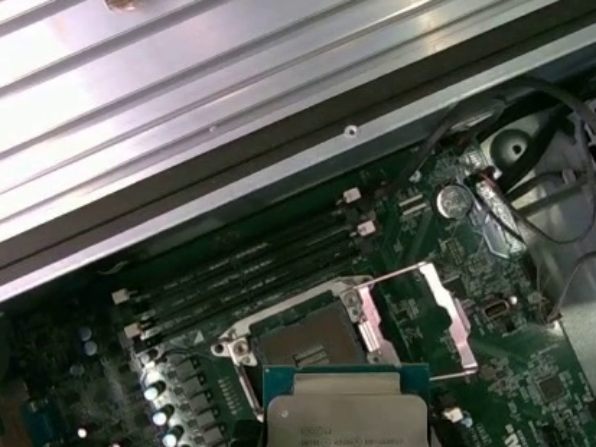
Where along the depth axis is the point at 523,167, counting from the camera? Report lengths in inches. Just the number.
13.7
What is the Euclidean distance between the cpu cover at 374,312 and the point at 412,16? Report lengths in inches. Just the number.
7.6
If I'm looking through this camera, how far away is the point at 222,101? Report lengths in inches. Just the number.
14.6
